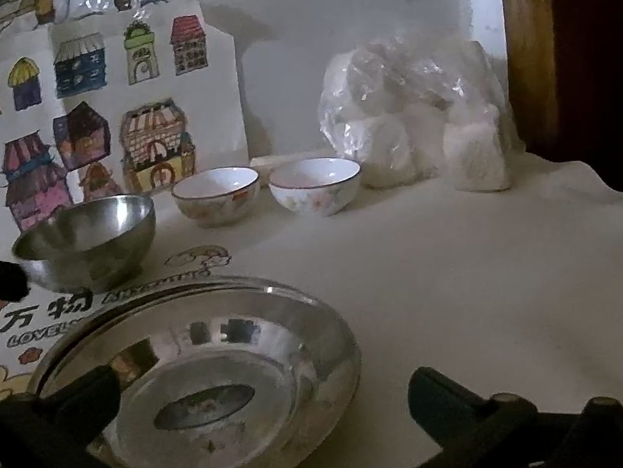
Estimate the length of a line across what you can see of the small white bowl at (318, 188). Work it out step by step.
Real size ≈ 7.9 cm
Opposite edges: (270, 187), (359, 187)
Size in the image = 359 - 270 = 89 px
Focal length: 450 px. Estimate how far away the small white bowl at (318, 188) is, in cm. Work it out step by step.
Distance = focal length * real size / size in the image = 450 * 7.9 / 89 = 39.9 cm
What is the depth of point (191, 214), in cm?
41.5
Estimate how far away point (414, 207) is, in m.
0.398
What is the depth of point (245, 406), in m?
0.210
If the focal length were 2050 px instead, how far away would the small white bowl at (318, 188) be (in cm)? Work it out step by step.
Distance = focal length * real size / size in the image = 2050 * 7.9 / 89 = 182.0 cm
